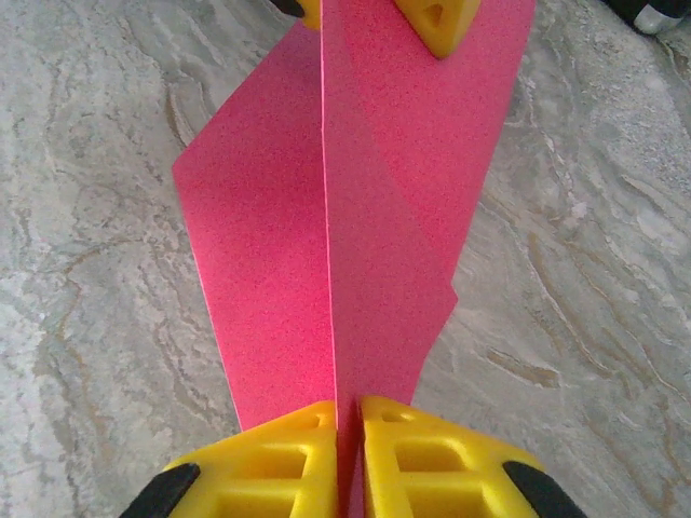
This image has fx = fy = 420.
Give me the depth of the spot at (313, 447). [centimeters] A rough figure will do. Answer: It's about 7 centimeters away.
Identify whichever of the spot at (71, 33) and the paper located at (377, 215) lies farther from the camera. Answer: The spot at (71, 33) is deeper.
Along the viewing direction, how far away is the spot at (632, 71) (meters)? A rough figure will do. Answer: Approximately 0.21 meters.
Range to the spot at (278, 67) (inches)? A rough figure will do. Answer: About 6 inches from the camera.
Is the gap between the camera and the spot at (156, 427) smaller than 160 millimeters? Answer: yes
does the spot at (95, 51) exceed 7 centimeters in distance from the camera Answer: yes
